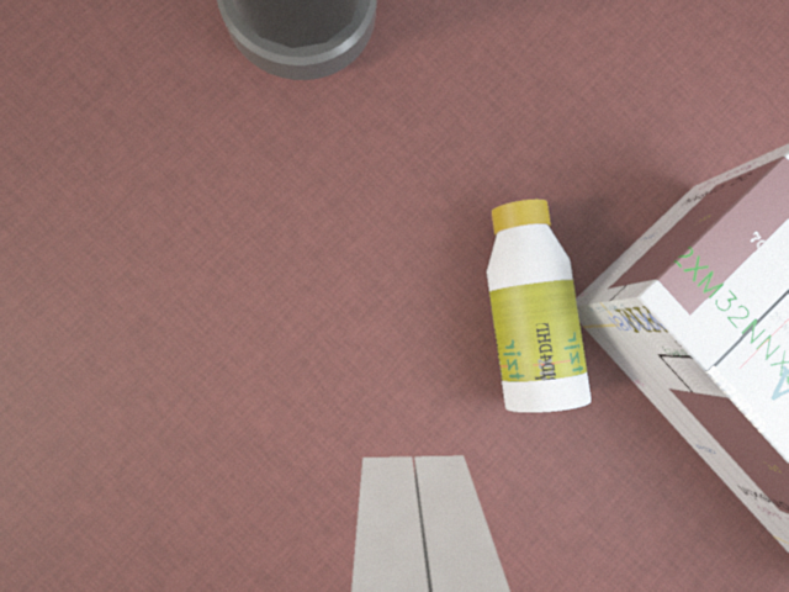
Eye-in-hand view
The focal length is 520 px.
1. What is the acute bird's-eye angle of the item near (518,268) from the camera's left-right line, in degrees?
83
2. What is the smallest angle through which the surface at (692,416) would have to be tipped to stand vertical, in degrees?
0
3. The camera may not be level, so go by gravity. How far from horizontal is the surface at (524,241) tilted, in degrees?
29
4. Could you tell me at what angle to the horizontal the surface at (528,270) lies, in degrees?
19
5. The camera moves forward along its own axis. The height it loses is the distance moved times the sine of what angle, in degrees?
84
